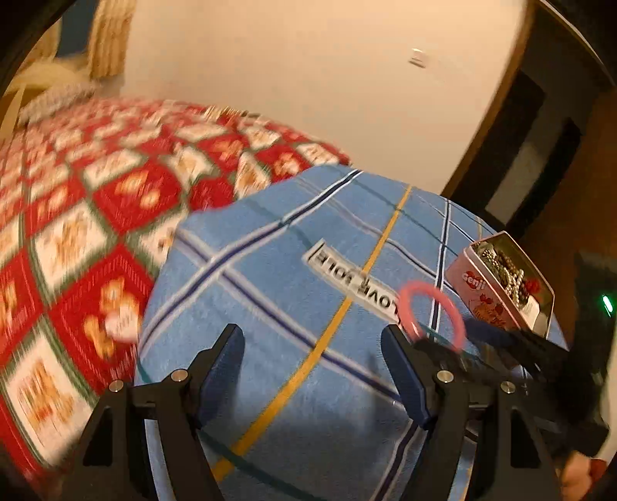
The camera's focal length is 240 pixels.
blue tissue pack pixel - not found
range to the tin - 7.9 in
pixel of the blanket - [289, 270]
